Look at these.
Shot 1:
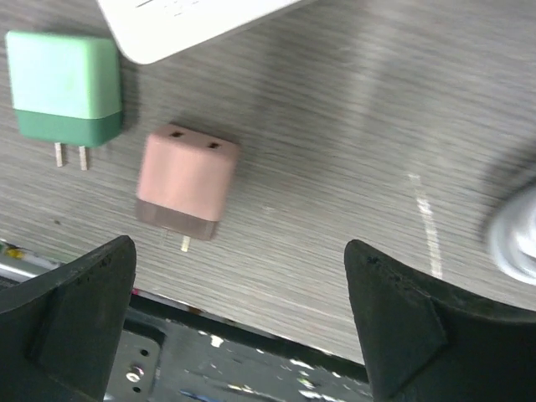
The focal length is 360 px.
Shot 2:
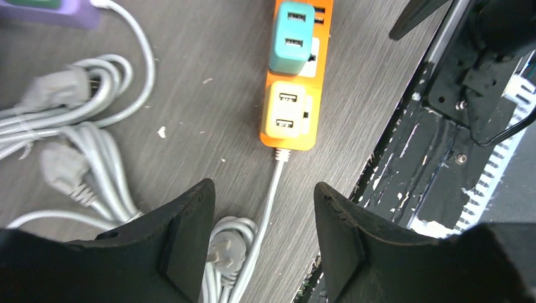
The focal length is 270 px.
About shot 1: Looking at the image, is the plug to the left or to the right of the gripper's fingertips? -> Left
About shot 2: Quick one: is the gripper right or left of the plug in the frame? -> Right
